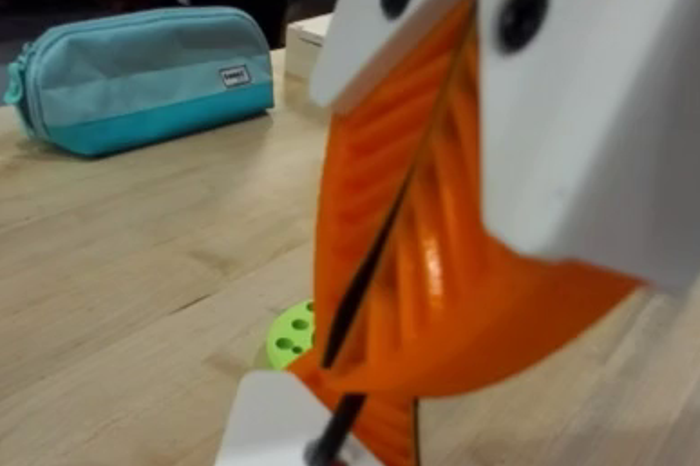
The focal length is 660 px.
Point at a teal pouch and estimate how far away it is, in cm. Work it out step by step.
Pixel: (149, 73)
Edges: (8, 102), (270, 57)
Apparent size = sqrt((270 - 8)**2 + (102 - 57)**2) = 266 px
Actual size ~ 22.3 cm
Depth = focal length * actual size / apparent size = 660 * 22.3 / 266 = 55.3 cm
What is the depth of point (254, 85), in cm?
61.8
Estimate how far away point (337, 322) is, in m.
0.105
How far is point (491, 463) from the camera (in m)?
0.356
